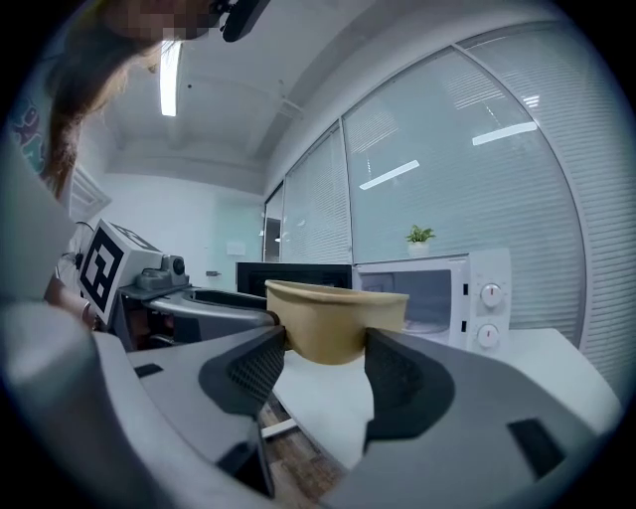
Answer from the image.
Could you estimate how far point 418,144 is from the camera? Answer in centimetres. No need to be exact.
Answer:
About 57 centimetres.
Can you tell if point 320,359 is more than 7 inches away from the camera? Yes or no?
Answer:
No.
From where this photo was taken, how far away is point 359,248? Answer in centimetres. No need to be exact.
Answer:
About 86 centimetres.
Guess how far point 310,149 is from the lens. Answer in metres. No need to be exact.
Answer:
About 1.42 metres.
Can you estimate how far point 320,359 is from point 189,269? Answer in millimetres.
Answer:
About 2597 millimetres.
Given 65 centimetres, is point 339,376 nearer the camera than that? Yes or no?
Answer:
Yes.
